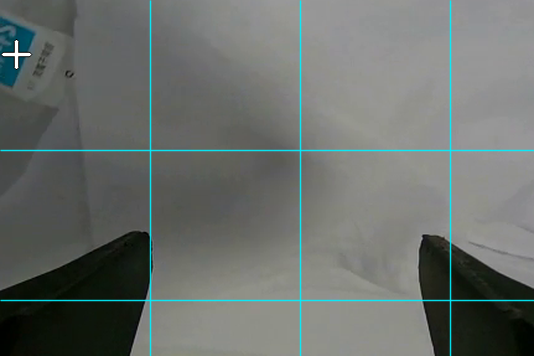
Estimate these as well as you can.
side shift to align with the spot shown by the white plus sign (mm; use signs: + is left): 83
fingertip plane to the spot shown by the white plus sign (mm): 44
